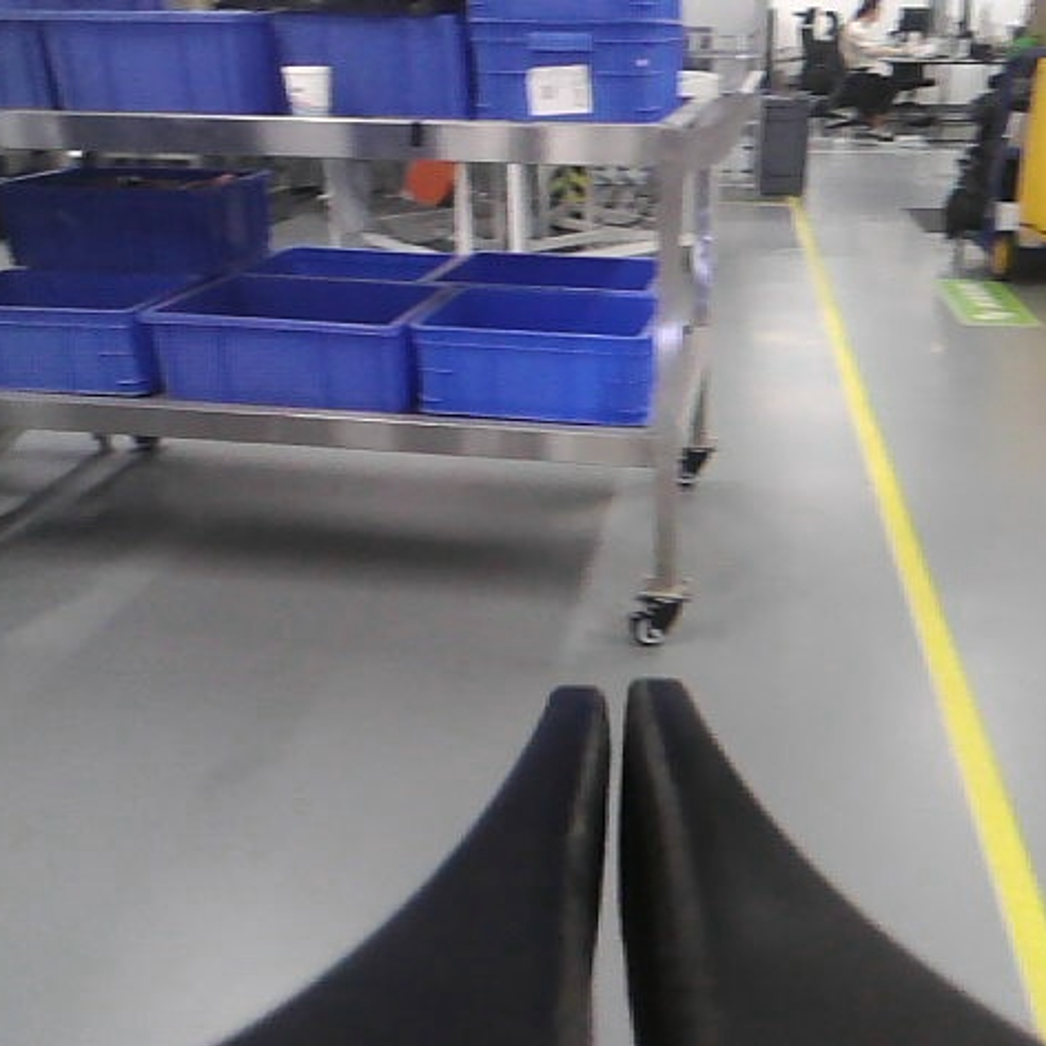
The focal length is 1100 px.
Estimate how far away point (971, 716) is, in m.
1.696
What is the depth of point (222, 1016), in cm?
123.7
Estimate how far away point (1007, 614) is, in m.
2.079
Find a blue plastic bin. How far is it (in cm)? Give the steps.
Location: (506, 353)
Edges: (418, 350), (653, 360)
Apparent size = √((653 − 418)² + (360 − 350)²) = 235 px
Physical size ≈ 39.9 cm
Depth = focal length × physical size ÷ apparent size = 1100 × 39.9 ÷ 235 = 186.8 cm
